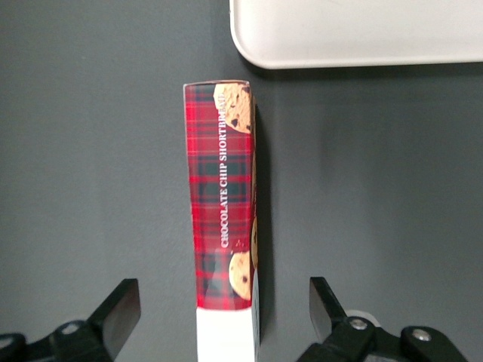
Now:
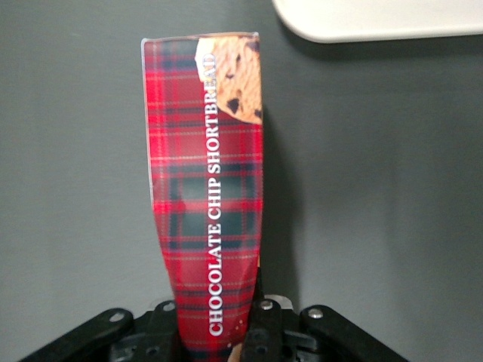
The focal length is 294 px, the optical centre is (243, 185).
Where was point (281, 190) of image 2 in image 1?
hidden
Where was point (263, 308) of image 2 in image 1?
on the gripper
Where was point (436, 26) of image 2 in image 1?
[346, 60]
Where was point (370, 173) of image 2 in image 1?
[303, 162]
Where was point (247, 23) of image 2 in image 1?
[215, 51]
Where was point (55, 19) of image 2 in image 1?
[67, 45]
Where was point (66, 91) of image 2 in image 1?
[77, 100]
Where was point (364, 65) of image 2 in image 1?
[298, 84]
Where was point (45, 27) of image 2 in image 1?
[60, 51]
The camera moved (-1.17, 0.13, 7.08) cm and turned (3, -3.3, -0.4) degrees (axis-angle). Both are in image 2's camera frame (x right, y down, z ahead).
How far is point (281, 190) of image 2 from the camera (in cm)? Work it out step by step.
Match in image 1: hidden, so can't triangulate
Depth ≈ 18.6 cm
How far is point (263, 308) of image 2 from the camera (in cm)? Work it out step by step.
Match in image 1: it moves with the camera, so can't triangulate
Depth ≈ 11.3 cm
